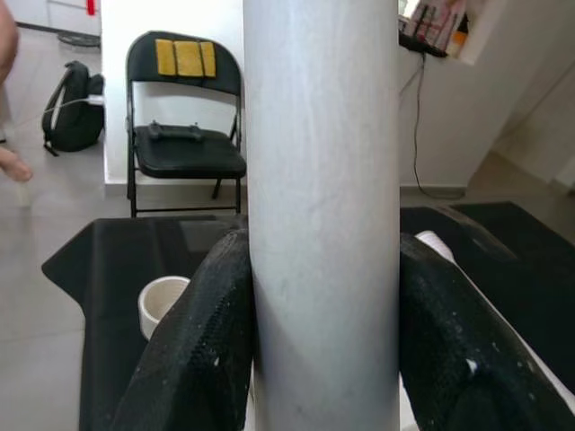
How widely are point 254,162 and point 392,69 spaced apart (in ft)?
0.107

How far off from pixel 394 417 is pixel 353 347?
21 millimetres

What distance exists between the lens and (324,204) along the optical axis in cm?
6.7

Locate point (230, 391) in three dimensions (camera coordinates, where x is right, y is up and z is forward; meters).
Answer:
(-0.010, -0.031, 0.062)

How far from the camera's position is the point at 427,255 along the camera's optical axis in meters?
0.074

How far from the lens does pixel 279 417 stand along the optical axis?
0.075 m

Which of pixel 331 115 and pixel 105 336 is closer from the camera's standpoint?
pixel 331 115

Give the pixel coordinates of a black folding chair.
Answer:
(184,135)

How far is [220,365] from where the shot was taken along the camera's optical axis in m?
0.060

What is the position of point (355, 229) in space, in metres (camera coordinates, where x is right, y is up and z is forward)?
(0.013, -0.003, 0.068)

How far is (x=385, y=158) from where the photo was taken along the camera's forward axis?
7.0 cm

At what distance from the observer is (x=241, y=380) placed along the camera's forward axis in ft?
0.222

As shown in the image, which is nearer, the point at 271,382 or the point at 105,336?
the point at 271,382

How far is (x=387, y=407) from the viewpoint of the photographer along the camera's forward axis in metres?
0.075

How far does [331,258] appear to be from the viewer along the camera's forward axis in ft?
0.222

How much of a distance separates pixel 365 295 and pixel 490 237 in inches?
25.65

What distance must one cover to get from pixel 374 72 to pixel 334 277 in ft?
0.128
